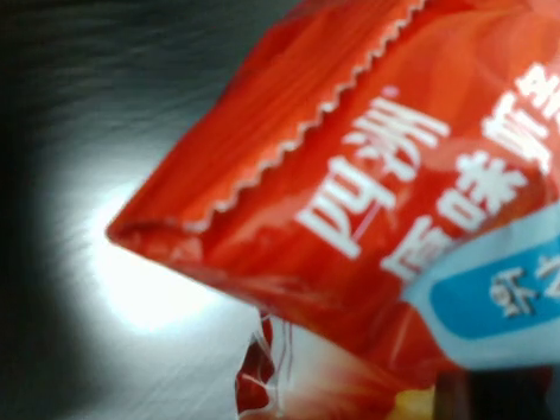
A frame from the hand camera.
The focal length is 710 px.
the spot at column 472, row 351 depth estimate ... 0.087 metres
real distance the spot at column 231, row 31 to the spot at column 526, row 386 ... 0.197 metres
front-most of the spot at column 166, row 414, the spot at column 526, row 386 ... The spot at column 526, row 386
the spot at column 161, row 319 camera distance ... 0.239 metres
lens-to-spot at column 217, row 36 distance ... 0.254 metres
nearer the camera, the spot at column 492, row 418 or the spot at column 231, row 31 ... The spot at column 492, row 418
